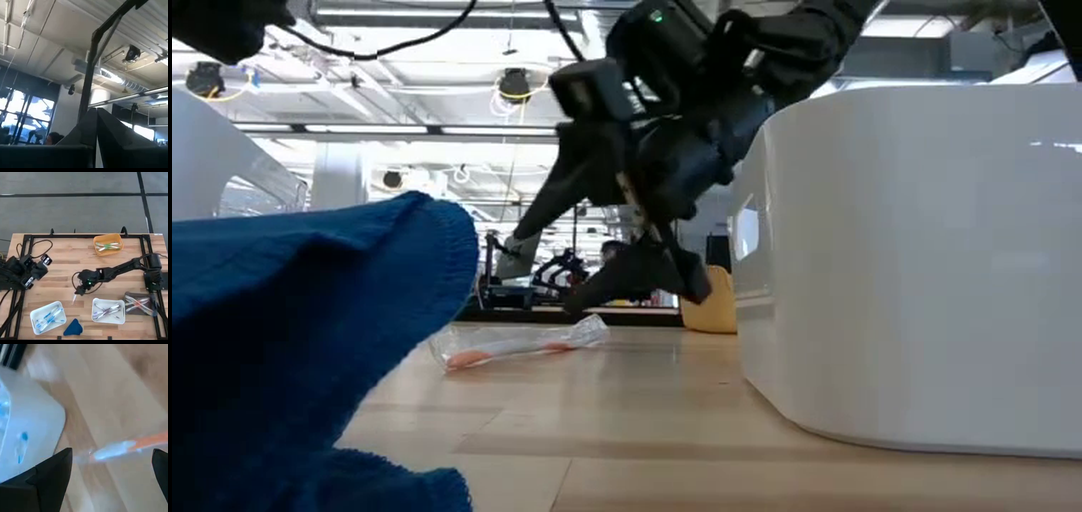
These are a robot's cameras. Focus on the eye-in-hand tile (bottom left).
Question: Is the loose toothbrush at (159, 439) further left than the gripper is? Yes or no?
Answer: No

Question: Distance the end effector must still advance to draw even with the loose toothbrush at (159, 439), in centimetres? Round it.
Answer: 3 centimetres

